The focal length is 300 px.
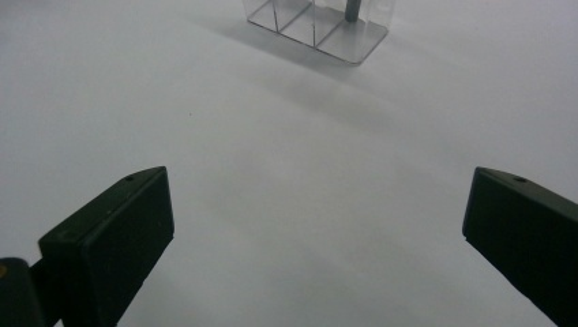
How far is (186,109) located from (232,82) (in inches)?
1.75

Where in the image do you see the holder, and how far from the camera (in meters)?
(321,23), 0.232 meters

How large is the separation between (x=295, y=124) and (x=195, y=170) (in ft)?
0.260

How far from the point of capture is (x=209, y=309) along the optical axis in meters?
0.164

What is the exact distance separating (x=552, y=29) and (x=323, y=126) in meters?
0.214

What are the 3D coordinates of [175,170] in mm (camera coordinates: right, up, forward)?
(-80, -5, 211)

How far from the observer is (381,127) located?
0.212m

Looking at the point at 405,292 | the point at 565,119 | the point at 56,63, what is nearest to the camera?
the point at 405,292

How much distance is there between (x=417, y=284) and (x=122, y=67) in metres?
0.296

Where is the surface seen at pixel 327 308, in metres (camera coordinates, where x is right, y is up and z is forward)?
(0.022, -0.078, 0.159)

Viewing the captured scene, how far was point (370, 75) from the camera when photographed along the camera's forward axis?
0.238m

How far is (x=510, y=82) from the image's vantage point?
22.2cm

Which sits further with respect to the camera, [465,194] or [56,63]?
[56,63]

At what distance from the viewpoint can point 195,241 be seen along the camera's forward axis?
0.184m

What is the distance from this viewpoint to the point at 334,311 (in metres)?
0.158

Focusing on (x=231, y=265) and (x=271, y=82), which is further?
(x=271, y=82)

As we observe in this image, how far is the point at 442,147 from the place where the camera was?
0.655ft

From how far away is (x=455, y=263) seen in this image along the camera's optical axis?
0.164 metres
